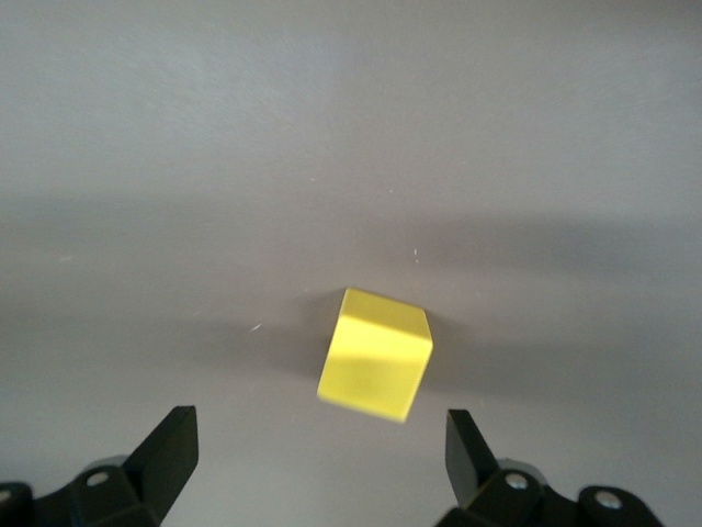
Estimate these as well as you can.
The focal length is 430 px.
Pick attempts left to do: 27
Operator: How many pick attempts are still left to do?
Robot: 27 pick attempts
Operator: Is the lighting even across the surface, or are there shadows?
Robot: Uneven, with soft shadow bands
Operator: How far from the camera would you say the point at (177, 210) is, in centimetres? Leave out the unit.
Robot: 25.6
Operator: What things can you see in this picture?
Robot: A yellow block on a plain grey surface and two dark gripper fingers.
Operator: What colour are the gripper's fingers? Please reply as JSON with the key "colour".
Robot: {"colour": "black"}
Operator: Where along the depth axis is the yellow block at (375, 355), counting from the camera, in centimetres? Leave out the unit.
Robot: 21.9
